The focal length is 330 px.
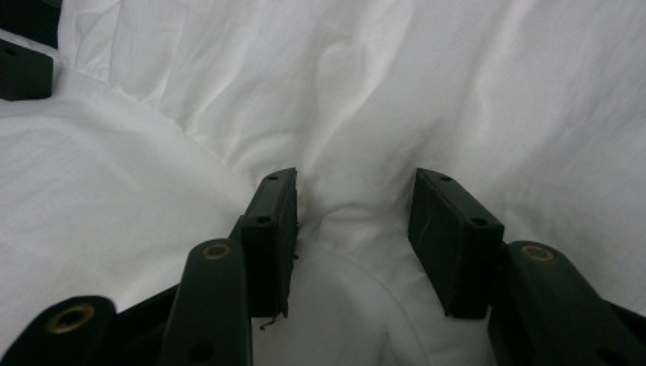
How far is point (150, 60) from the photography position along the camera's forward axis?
0.176 m

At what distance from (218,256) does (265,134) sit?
0.080m

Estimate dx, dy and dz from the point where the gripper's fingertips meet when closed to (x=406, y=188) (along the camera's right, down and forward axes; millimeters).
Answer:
(20, -5, 2)

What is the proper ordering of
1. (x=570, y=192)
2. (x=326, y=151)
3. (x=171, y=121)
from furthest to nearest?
(x=171, y=121)
(x=326, y=151)
(x=570, y=192)

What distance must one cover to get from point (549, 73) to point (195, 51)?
0.497ft

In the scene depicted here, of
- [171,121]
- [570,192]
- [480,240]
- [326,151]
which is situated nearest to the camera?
[480,240]

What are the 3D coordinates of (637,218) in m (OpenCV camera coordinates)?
(0.080, 0.009, 0.083)

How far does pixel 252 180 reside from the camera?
5.67 inches

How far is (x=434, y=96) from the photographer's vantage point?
0.353 ft

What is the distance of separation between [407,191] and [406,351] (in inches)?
1.98

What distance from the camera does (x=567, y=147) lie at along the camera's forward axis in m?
0.094

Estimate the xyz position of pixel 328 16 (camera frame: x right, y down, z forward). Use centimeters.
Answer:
(0.2, -6.5, 12.9)

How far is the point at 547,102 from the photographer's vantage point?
0.096m

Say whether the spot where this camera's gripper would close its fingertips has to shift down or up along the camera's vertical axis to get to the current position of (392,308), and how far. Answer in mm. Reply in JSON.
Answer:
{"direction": "down", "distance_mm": 30}

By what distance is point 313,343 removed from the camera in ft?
0.306

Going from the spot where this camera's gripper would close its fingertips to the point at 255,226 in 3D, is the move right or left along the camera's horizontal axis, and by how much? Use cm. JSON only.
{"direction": "left", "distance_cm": 2.4}

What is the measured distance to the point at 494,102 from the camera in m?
0.103

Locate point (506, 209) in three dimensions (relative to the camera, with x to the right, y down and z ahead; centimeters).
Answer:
(6.0, 0.9, 10.7)

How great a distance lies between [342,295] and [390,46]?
8.4 centimetres

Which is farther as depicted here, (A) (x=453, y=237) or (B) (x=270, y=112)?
(B) (x=270, y=112)

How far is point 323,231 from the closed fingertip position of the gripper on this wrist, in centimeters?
2.1

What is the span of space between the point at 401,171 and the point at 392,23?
5.2 centimetres

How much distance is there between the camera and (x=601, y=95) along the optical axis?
9.3 cm

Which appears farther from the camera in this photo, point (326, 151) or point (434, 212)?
point (326, 151)

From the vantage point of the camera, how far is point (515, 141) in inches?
3.91

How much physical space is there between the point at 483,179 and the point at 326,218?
2.20 inches

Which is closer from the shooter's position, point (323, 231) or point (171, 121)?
point (323, 231)
